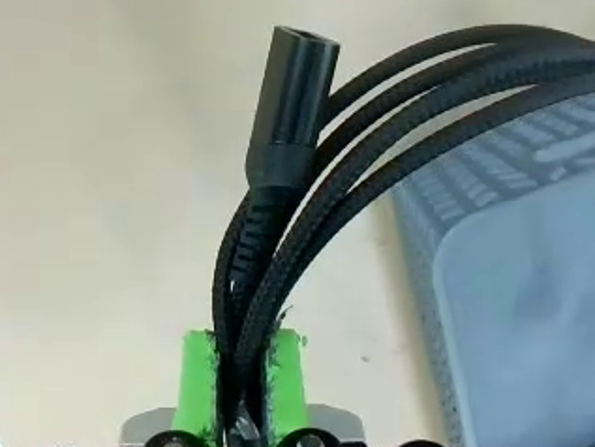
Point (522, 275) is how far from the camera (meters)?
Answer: About 0.422 m
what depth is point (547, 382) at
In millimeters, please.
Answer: About 460 mm
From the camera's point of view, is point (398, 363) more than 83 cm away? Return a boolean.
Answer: False
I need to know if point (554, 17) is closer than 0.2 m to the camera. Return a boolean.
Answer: False
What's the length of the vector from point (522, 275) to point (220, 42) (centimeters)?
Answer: About 23.9 cm
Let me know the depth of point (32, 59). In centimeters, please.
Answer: About 33.9 cm
